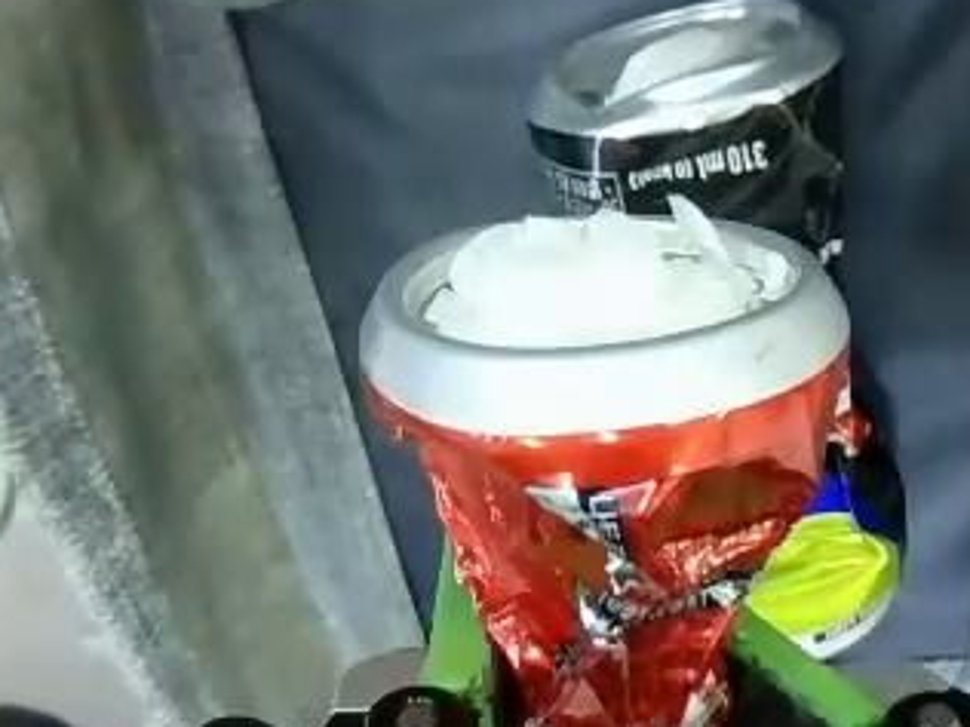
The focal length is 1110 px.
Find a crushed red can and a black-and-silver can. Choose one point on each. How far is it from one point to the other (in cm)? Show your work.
Crushed red can: at (621, 483), depth ≈ 10.4 cm
Black-and-silver can: at (710, 105), depth ≈ 17.3 cm
Difference across the image ≈ 5.1 cm
Depth difference = 17.3 − 10.4 = 6.9 cm
Distance = √(difference across the image² + depth difference²) = √(5.1² + 6.9²) = 8.6 cm
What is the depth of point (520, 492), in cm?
10.6
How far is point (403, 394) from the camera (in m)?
0.11
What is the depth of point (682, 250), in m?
0.12
